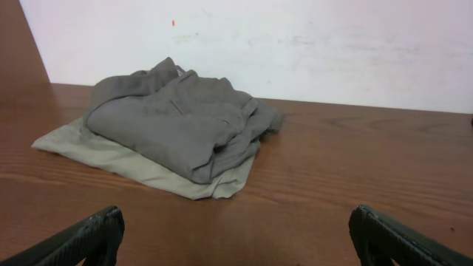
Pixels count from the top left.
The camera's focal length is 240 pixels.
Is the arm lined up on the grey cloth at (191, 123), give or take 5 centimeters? no
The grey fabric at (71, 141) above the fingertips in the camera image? Yes.
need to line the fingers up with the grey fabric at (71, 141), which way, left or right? left
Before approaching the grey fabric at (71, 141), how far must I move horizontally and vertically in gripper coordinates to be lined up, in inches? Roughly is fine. Go 10 inches left and 4 inches down.
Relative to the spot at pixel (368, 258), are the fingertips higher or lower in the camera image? In the camera image, the fingertips appear higher than the spot at pixel (368, 258).
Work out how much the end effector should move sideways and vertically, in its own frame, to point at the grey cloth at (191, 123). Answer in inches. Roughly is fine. Move the gripper 3 inches left and 3 inches down.
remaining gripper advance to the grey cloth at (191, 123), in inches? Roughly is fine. Looks like 10 inches.
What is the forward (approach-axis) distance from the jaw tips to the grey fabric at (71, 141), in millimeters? That'd be 250 millimeters.
